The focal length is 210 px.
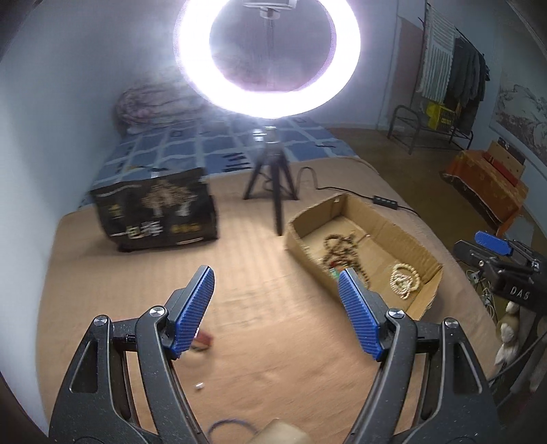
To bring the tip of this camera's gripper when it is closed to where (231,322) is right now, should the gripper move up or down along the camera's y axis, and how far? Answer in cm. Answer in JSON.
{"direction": "down", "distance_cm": 12.2}

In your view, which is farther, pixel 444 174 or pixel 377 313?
pixel 444 174

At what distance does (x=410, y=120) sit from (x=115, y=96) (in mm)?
2252

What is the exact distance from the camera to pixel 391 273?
1.099 feet

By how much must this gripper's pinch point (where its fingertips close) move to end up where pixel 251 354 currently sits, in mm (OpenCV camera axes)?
(-31, 156, 112)

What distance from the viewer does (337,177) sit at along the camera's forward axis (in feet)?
1.848

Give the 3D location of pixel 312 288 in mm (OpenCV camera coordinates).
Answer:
(62, 118, 323)

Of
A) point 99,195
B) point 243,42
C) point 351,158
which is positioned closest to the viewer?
point 243,42

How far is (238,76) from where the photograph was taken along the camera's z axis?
10.00 inches

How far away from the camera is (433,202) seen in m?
1.044

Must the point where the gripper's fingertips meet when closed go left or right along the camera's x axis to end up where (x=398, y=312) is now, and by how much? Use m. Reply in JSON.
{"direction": "right", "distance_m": 0.052}

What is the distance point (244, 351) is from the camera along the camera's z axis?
246 mm

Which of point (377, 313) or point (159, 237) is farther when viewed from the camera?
point (159, 237)

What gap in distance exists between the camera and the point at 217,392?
197 mm

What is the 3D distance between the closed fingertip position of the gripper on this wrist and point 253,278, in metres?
0.218

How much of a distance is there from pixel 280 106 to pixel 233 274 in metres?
0.281

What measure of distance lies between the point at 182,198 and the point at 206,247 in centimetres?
10.3

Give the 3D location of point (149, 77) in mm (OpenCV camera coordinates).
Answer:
(-588, -653, 695)

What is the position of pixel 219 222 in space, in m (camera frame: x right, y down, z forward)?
(-0.112, 0.013, 0.423)

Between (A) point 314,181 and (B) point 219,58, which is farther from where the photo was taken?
(A) point 314,181

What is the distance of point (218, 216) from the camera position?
0.436 metres

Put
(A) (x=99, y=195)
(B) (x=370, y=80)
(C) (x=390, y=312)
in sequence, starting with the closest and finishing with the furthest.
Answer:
1. (C) (x=390, y=312)
2. (A) (x=99, y=195)
3. (B) (x=370, y=80)

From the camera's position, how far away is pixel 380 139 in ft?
5.426

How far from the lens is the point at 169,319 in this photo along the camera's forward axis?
0.068 metres

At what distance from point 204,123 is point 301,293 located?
888 mm

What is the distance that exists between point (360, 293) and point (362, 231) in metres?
0.349

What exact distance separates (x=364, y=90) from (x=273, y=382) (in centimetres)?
209.3
